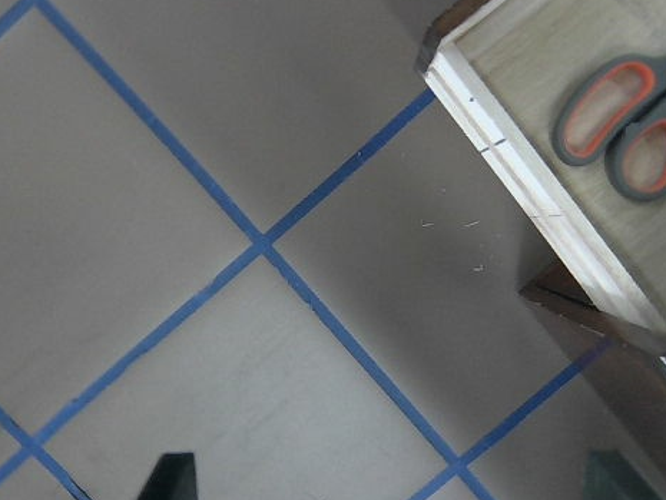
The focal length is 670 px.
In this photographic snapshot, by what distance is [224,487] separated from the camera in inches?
20.45

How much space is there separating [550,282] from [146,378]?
308 mm

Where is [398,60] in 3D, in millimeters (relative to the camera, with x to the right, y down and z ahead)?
(48, -136, 489)

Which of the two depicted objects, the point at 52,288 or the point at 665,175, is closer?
the point at 665,175

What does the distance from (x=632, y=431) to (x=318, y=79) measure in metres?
0.35

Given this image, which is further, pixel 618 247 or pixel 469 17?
pixel 618 247

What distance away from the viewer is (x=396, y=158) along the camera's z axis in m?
0.50

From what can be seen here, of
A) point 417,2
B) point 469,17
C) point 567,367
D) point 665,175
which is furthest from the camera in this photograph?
point 567,367

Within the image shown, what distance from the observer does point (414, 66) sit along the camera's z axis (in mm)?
488

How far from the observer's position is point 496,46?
14.85 inches

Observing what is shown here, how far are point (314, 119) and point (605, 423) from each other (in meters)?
0.33

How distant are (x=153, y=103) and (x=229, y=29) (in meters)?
0.08

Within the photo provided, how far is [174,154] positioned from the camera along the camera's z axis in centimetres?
49.0

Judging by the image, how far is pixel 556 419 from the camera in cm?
52.3

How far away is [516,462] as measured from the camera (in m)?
0.53

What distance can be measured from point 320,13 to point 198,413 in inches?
12.20

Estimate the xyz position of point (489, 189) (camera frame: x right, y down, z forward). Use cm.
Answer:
(11.7, -4.5, 50.1)

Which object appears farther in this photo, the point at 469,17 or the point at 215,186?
the point at 215,186

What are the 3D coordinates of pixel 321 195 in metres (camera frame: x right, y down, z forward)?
(-0.008, -0.040, 0.497)

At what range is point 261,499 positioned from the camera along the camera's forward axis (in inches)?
20.54

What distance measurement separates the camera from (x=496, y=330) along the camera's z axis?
1.684ft

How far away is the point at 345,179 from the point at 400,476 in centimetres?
23.7

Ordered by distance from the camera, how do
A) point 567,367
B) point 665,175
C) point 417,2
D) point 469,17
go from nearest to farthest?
point 469,17, point 665,175, point 417,2, point 567,367
